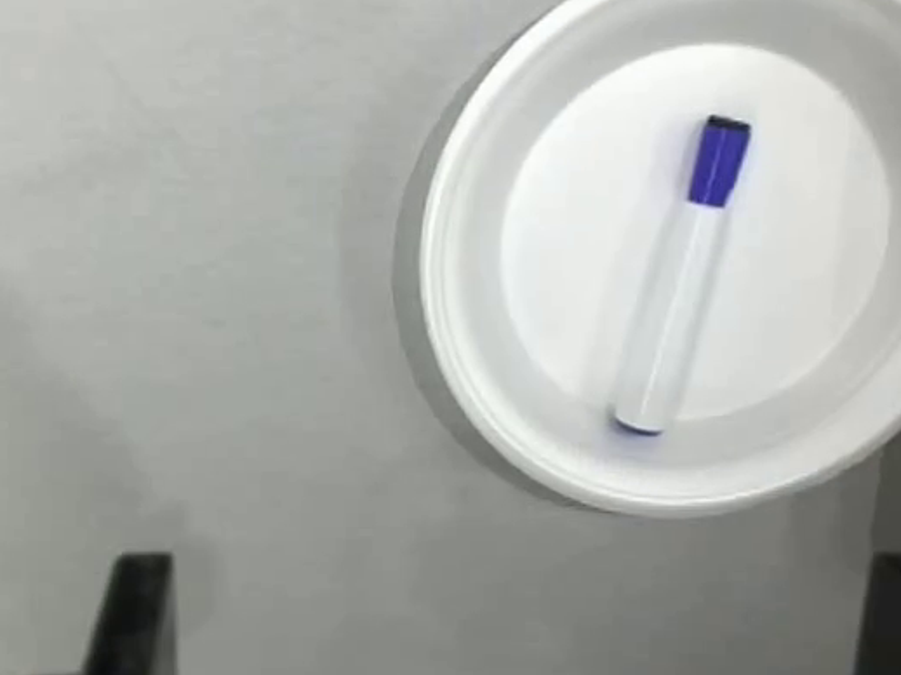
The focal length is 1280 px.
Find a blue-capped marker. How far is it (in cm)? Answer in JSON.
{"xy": [672, 298], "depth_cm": 51.8}
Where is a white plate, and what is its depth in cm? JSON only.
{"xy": [802, 272], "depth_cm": 51.9}
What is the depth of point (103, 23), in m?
0.485
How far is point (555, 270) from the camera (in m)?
0.519
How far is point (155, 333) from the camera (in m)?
0.533
